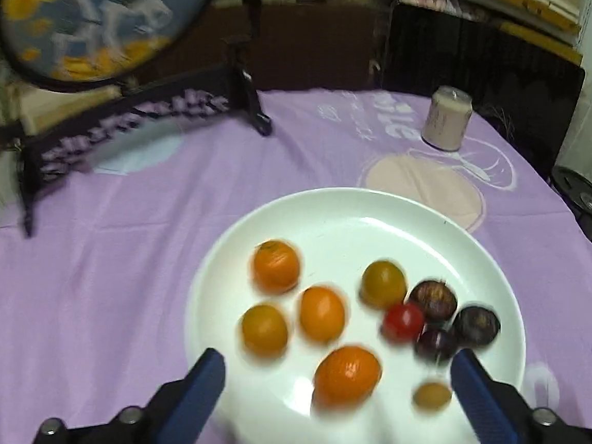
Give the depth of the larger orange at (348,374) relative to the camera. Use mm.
From the lens, the larger orange at (348,374) is about 162 mm away.
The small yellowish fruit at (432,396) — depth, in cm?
The small yellowish fruit at (432,396) lies at roughly 19.0 cm from the camera.
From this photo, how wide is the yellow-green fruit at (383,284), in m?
The width across the yellow-green fruit at (383,284) works out to 0.036 m.
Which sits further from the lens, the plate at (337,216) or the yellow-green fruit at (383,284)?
As for the yellow-green fruit at (383,284) and the plate at (337,216), the farther away is the plate.
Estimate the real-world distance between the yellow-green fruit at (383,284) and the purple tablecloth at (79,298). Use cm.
In the real scene, the yellow-green fruit at (383,284) and the purple tablecloth at (79,298) are separated by 27.3 cm, point to point.
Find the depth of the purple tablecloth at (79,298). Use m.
From where the picture was taken, the purple tablecloth at (79,298) is about 0.221 m away.
